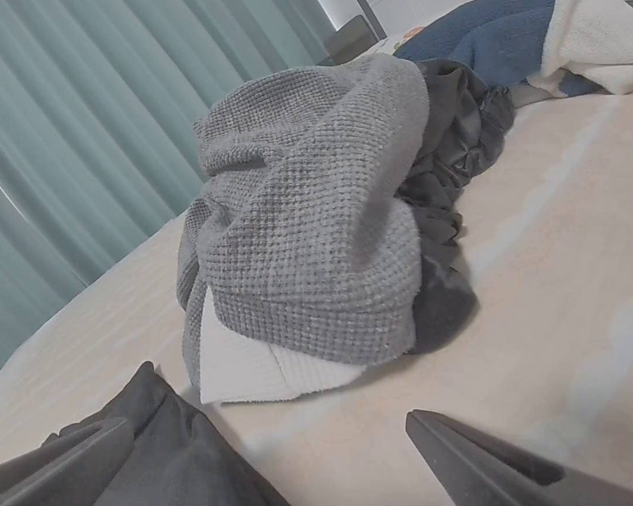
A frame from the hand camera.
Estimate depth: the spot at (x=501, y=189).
It's about 18.8 centimeters away.
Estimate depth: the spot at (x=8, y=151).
It's about 88.3 centimeters away.
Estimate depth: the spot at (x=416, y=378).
It's about 11.7 centimeters away.
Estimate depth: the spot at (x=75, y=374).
It's about 29.8 centimeters away.
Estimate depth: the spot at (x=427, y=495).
It's about 7.8 centimeters away.
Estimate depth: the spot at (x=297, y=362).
It's about 12.1 centimeters away.
